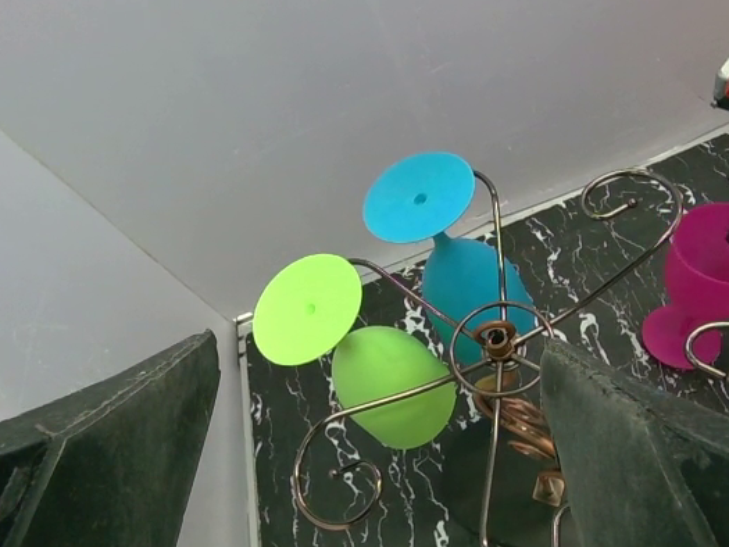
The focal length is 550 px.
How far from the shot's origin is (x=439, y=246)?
0.386 m

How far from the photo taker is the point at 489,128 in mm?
656

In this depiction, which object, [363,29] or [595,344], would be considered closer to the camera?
[363,29]

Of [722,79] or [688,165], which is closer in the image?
[722,79]

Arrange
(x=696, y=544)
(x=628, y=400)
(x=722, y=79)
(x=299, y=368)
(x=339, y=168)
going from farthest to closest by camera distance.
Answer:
(x=299, y=368), (x=339, y=168), (x=722, y=79), (x=628, y=400), (x=696, y=544)

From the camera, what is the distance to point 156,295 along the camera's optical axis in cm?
68.3

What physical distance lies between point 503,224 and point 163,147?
43.4 cm

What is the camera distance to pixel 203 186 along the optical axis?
0.648 m

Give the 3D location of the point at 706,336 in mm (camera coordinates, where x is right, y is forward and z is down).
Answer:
(340, 526, 63)

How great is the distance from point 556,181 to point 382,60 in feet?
0.994

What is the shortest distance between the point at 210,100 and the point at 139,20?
9.8 cm

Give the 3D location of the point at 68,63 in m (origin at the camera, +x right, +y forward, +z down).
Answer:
(-0.276, 0.514, -0.196)

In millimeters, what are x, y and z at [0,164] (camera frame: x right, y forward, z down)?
(-345, 524, -103)

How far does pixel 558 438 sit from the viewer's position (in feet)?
0.427

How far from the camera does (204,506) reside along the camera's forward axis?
1.989ft

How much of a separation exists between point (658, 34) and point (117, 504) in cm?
70.1

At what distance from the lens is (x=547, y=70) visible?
2.006ft

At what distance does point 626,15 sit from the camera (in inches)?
22.81

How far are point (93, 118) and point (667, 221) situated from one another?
2.137 feet

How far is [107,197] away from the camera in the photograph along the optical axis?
630mm

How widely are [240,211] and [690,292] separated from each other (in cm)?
49.9

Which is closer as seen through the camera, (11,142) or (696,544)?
(696,544)

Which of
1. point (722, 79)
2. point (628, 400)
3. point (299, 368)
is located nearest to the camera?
point (628, 400)
